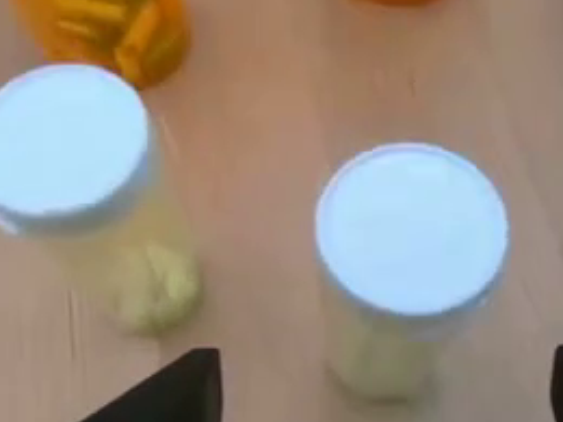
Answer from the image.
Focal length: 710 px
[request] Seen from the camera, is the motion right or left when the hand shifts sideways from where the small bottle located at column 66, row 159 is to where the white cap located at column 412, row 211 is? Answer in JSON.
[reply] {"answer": "right"}
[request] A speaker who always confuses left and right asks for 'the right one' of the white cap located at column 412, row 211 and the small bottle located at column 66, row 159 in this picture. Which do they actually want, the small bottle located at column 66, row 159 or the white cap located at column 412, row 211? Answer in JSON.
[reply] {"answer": "the small bottle"}
